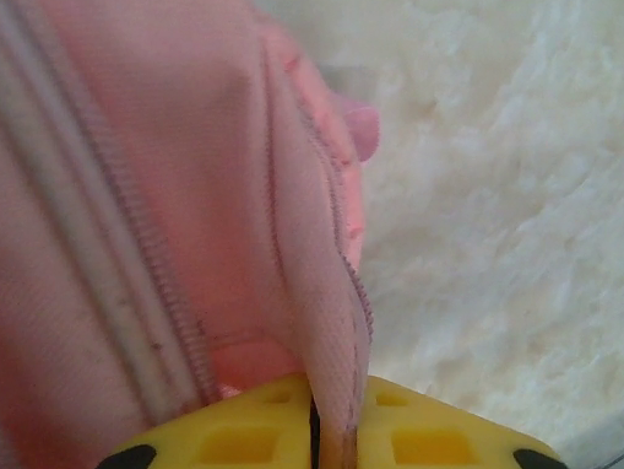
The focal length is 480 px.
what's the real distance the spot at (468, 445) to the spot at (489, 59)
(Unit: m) Roughly 0.239 m.
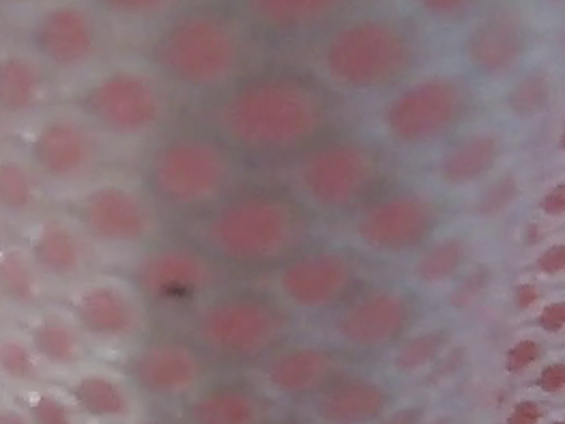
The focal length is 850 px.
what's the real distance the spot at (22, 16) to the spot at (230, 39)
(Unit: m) Roughly 0.012 m.
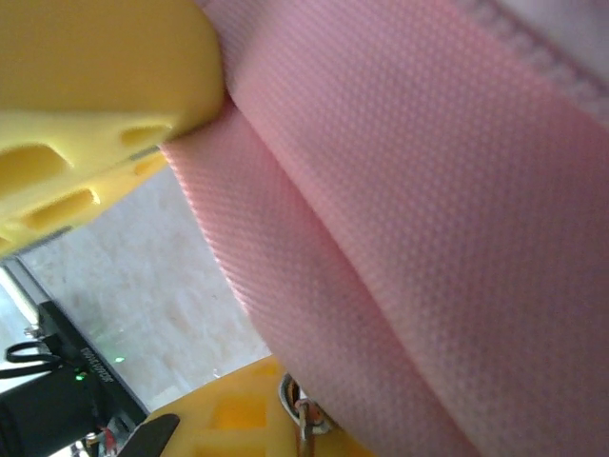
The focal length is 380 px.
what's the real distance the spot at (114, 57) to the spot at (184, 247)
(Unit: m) Roughly 0.193 m.
